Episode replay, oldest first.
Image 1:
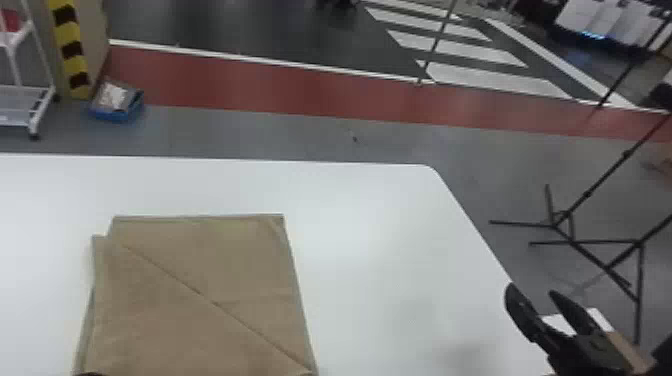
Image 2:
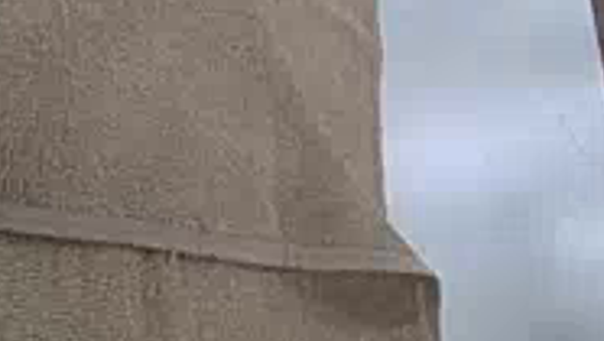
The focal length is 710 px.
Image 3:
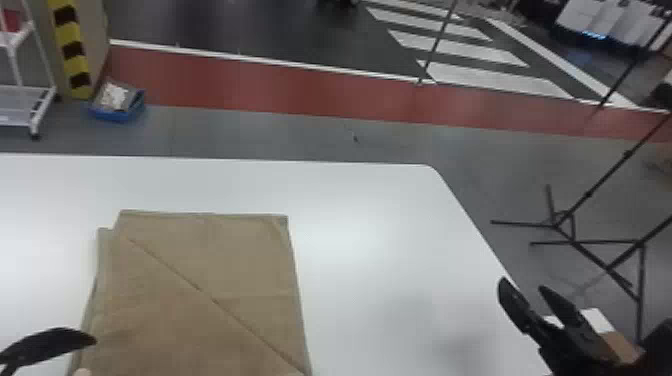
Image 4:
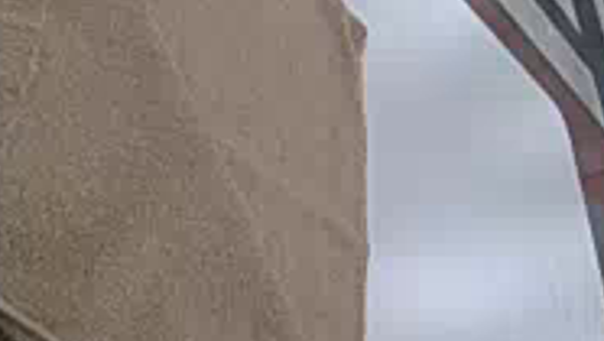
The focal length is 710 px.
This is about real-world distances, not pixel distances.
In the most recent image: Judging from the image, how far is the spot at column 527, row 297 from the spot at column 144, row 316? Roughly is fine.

18in.

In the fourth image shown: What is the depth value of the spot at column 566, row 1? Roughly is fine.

227in.

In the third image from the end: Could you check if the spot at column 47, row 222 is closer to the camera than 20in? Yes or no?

Yes.

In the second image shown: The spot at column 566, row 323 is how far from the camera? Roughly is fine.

23in.

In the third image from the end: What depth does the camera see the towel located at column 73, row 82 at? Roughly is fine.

10in.

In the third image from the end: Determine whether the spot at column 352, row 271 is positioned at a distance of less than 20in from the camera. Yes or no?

Yes.

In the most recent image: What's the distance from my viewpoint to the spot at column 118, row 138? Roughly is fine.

12in.

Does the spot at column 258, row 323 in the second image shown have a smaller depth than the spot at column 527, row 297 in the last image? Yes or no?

Yes.

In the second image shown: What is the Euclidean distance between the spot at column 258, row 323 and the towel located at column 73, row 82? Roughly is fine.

5in.

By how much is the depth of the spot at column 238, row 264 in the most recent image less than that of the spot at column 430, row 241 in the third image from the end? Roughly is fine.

4in.

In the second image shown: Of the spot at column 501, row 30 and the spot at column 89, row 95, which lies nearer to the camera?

The spot at column 89, row 95.

